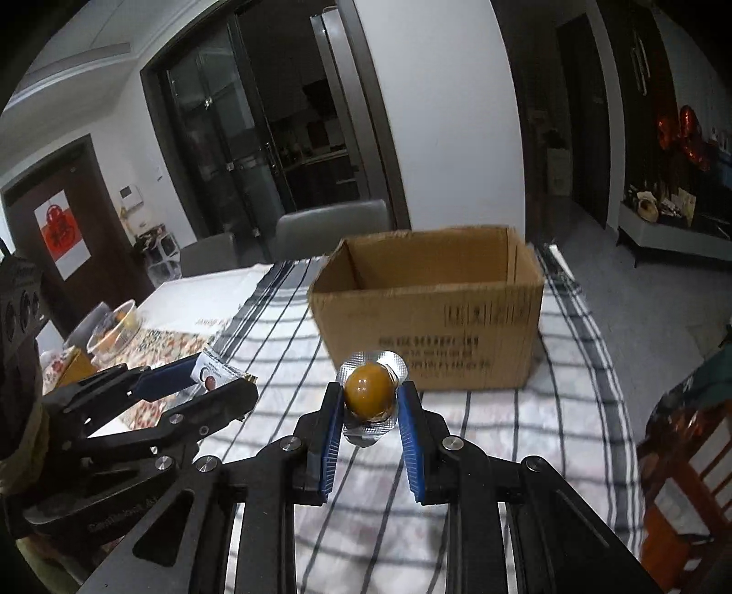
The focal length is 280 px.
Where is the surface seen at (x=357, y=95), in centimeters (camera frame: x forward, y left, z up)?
(111.3, 6.7, 111.7)

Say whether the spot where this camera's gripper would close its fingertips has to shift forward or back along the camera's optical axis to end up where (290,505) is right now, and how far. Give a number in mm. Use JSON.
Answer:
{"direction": "back", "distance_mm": 69}

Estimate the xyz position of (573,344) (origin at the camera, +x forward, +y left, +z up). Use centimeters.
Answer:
(32.9, -29.3, -4.2)

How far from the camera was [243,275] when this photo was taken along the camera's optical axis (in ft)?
2.60

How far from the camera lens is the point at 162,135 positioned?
1289 millimetres

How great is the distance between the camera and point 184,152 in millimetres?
1468

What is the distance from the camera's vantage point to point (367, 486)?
0.864ft

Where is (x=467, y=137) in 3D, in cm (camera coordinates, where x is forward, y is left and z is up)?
(103.3, -43.9, 79.8)

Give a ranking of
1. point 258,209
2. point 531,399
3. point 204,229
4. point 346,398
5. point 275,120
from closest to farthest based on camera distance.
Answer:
point 346,398
point 531,399
point 258,209
point 204,229
point 275,120

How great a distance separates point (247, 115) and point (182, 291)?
45.90 inches

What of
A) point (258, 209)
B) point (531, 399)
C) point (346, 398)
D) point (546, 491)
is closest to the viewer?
point (546, 491)

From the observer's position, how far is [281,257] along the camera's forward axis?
806 millimetres

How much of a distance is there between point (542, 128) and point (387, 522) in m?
3.70

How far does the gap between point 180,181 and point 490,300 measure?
222.3cm

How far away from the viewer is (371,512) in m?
0.24

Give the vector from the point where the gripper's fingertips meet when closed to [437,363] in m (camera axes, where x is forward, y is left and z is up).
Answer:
(0.170, -0.072, -0.016)

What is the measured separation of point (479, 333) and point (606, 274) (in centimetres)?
196.9

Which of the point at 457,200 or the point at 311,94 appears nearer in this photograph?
the point at 457,200

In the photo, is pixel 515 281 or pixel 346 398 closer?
pixel 346 398

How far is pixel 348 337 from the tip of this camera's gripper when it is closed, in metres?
0.18

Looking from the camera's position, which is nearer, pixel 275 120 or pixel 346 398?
pixel 346 398

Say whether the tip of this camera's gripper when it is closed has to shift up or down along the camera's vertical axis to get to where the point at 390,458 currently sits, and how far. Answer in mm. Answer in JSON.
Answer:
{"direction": "down", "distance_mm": 123}

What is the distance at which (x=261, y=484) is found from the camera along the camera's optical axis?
0.198ft

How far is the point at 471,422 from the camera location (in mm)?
294

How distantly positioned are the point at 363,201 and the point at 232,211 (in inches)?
58.26

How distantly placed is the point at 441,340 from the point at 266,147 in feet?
5.37

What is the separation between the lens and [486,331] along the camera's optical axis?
10.10 inches
